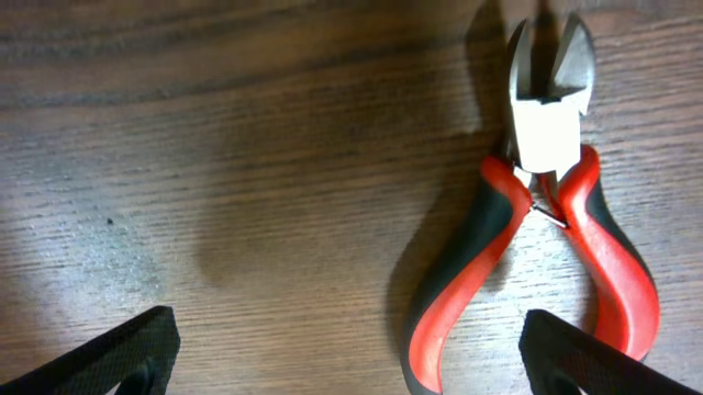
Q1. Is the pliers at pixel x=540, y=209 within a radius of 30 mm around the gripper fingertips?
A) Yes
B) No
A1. B

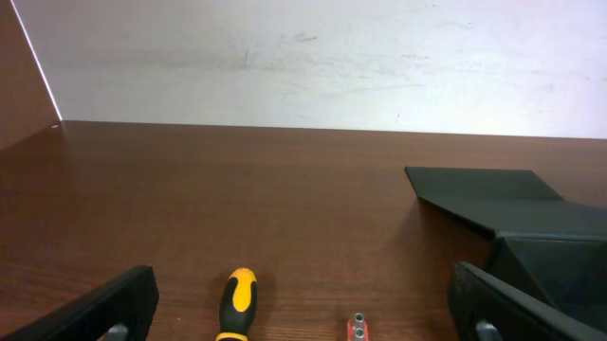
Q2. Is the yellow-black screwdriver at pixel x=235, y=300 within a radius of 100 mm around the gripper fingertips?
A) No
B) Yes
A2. A

